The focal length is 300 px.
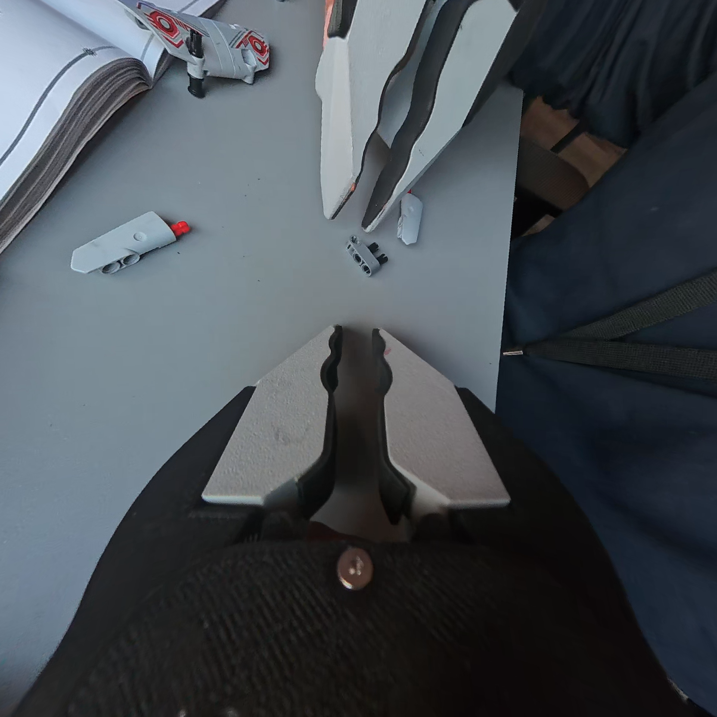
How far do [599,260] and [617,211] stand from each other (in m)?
0.035

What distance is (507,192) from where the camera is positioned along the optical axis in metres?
0.245

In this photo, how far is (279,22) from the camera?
0.194 meters

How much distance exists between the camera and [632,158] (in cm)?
21.8

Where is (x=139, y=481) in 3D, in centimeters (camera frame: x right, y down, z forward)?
(-8.0, 4.5, 11.0)

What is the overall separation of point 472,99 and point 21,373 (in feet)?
0.696

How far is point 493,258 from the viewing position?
0.715 ft

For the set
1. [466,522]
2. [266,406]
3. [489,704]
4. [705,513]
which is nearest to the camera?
[489,704]

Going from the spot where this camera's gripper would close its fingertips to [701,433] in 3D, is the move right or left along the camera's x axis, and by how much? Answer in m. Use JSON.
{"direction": "right", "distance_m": 0.173}

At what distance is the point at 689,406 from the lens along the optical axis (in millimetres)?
157

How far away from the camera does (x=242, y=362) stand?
13.4cm

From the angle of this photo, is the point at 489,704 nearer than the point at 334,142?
Yes

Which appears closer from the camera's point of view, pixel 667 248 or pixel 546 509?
pixel 546 509

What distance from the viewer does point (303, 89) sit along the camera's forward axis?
0.187 meters

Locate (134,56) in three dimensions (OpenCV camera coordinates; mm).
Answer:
(-107, -144, 144)

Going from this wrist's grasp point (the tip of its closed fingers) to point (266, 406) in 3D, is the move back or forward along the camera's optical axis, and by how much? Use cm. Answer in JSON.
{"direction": "back", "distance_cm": 6.5}

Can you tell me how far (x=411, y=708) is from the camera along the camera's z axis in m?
0.037

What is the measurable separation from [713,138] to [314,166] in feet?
0.766

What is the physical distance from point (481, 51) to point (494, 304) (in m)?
0.129

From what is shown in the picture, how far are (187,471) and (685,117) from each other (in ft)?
1.116

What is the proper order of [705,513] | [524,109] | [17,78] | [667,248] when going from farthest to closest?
[524,109], [667,248], [705,513], [17,78]

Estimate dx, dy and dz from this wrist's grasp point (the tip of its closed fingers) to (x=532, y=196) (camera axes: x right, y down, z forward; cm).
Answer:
(23.4, -20.3, 25.2)

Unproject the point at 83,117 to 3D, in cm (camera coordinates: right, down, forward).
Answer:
(-11.1, -9.7, 12.1)

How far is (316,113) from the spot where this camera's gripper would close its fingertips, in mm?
144

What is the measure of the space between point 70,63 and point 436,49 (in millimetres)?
143

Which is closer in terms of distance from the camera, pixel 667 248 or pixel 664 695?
pixel 664 695

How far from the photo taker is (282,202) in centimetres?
16.2
